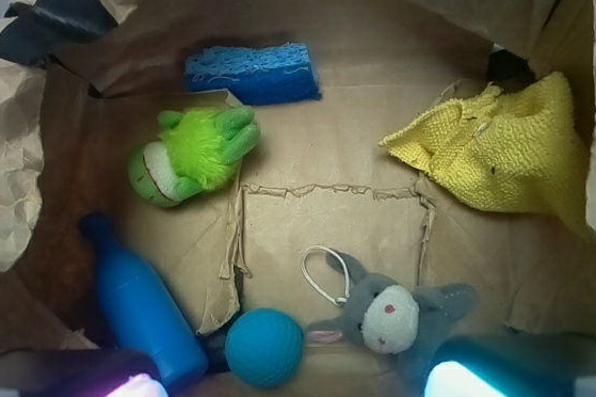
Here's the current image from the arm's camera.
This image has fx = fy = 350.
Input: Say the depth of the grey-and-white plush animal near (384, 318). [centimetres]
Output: Roughly 15.9cm.
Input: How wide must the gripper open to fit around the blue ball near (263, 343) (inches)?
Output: Roughly 1.6in.
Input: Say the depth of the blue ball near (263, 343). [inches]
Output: Roughly 6.8in.
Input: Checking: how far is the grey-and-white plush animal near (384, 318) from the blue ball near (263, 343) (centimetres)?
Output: Roughly 5.9cm.
